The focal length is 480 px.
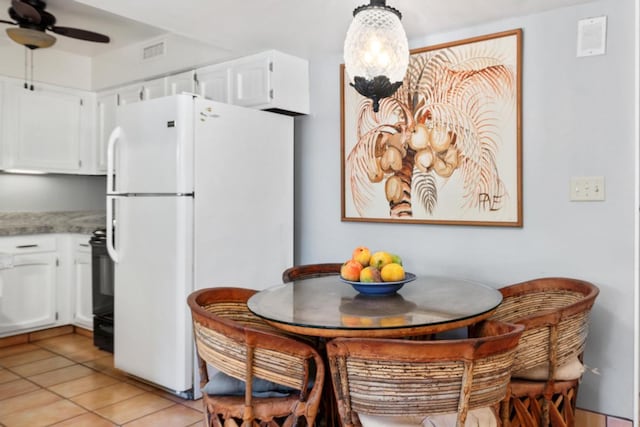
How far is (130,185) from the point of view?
9.79ft

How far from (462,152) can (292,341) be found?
1.62m

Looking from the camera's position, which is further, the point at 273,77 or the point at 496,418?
the point at 273,77

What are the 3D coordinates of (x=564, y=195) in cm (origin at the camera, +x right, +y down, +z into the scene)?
(122, -9, 239)

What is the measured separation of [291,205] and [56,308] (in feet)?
7.73

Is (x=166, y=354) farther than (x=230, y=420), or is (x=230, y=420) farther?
(x=166, y=354)

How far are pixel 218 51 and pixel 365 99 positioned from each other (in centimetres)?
114

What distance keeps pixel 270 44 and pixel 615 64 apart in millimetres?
1908

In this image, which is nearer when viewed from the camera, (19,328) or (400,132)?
(400,132)

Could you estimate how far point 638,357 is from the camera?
1354mm

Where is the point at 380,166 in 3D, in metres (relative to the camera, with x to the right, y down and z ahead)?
(0.37, -0.29, 2.95)

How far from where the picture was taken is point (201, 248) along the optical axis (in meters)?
2.78

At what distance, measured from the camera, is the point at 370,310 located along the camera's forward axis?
1771 mm

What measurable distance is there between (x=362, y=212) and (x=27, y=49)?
330 centimetres

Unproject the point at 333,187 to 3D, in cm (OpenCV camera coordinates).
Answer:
(9, -18, 325)

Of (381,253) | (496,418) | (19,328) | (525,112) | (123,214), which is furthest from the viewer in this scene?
(19,328)

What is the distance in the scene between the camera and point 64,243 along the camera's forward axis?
4.12 metres

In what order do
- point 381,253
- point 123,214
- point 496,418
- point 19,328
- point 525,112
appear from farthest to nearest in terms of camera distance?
point 19,328 → point 123,214 → point 525,112 → point 381,253 → point 496,418

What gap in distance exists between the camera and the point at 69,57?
443 centimetres

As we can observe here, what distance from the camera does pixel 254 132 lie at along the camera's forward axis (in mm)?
3070

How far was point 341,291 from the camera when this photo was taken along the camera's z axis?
7.06ft

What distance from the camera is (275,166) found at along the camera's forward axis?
10.5 ft

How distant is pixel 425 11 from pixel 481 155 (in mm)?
812
